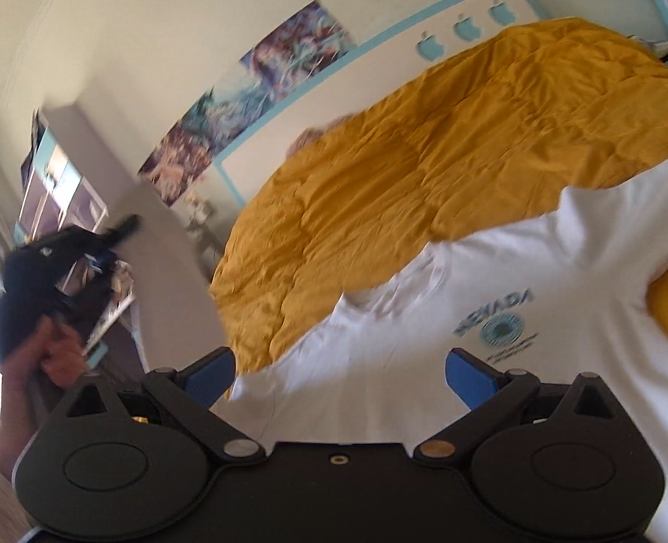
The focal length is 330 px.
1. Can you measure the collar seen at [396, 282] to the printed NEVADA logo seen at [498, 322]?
21.2 cm
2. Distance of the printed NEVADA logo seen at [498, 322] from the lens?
31.4 cm
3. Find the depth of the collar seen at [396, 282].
50.9 cm
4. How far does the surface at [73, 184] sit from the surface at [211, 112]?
82.3 cm
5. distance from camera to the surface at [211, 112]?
130.1 cm
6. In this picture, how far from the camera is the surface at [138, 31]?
107.3 cm
